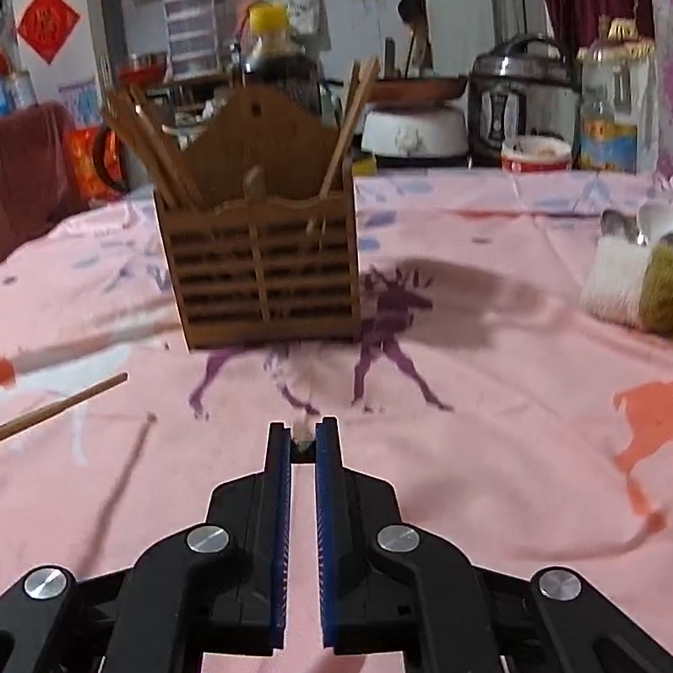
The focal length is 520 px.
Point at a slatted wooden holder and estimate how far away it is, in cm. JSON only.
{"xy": [263, 265], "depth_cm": 38.0}
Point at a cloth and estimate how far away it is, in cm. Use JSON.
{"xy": [6, 166], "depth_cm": 174.5}
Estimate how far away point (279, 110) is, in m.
0.39
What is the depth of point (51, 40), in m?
2.21
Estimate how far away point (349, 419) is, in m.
0.31
